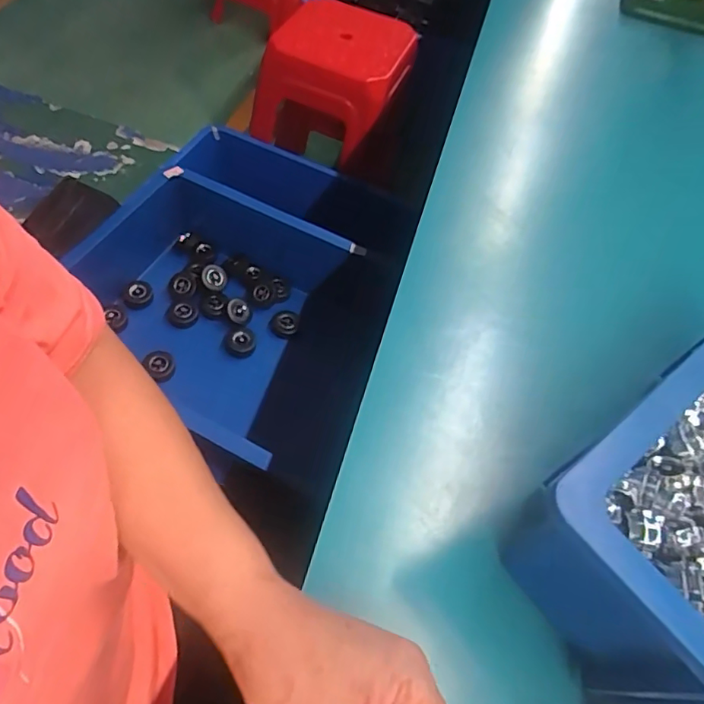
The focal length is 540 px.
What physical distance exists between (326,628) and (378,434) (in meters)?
0.154

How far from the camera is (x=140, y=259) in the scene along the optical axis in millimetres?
669

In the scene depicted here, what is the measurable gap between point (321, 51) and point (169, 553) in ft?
3.496

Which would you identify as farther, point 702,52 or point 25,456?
point 702,52

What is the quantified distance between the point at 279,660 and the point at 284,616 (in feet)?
0.059

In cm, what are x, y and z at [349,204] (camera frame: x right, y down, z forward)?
(-1.0, -32.5, 115.9)

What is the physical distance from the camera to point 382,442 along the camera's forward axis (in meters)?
0.376

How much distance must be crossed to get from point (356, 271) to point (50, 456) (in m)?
0.482

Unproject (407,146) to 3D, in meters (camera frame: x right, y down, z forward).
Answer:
(0.154, -0.592, 1.537)

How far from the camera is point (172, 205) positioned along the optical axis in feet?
2.241

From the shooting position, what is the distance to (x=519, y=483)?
37.3cm

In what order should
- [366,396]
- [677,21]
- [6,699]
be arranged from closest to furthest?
[6,699], [366,396], [677,21]

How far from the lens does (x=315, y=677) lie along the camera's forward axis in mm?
224

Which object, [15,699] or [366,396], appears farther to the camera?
[366,396]

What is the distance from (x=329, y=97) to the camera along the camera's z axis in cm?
108.4

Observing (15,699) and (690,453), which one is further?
(690,453)

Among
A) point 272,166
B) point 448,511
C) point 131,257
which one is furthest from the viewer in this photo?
point 272,166

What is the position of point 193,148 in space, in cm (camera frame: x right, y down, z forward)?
(-37.7, -48.6, 121.5)

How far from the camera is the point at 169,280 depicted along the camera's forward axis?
67.7 cm

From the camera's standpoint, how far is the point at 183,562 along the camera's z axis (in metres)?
0.260

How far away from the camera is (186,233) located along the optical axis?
2.331 feet

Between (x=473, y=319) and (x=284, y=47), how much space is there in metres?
0.905

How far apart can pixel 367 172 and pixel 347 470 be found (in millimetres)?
1346
